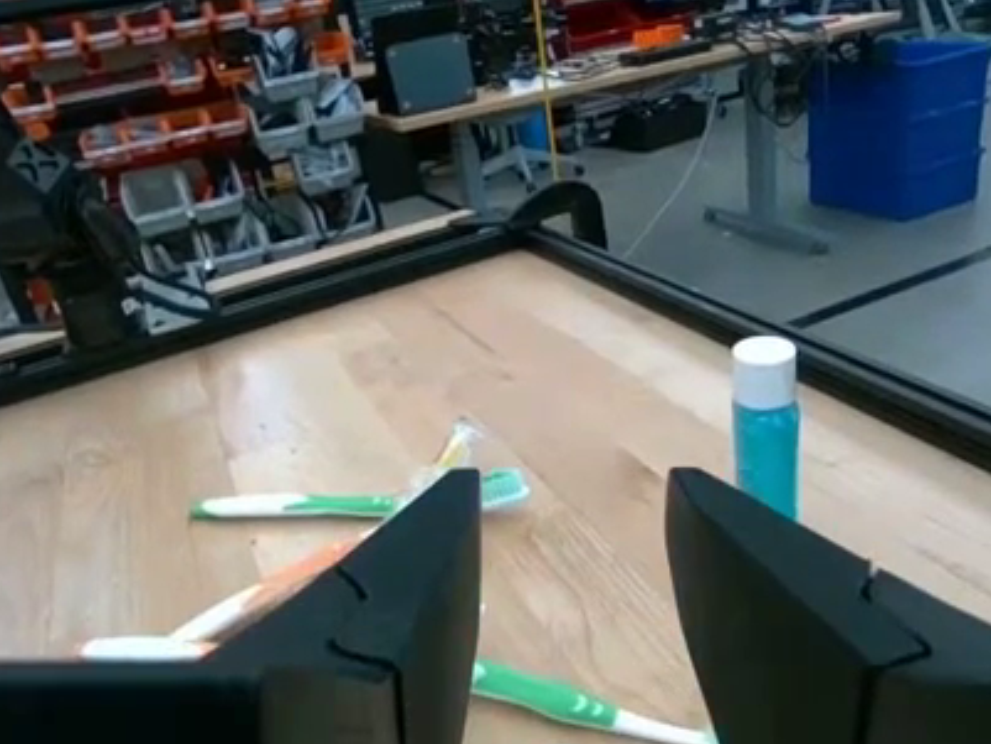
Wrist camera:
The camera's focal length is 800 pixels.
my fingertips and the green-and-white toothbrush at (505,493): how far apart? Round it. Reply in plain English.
My estimate: 27 cm.

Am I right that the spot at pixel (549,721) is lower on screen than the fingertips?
Yes.

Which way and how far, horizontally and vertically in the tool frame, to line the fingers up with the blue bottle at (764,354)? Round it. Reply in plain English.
Move 9 cm right and 4 cm down.

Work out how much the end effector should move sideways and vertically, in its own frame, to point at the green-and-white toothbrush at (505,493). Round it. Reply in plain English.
Move 1 cm left and 13 cm down.

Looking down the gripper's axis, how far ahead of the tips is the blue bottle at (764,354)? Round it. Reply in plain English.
About 18 cm along the axis.

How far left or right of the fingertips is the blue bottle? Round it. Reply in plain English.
Something like 9 cm right.

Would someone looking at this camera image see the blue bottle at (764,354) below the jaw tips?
No.

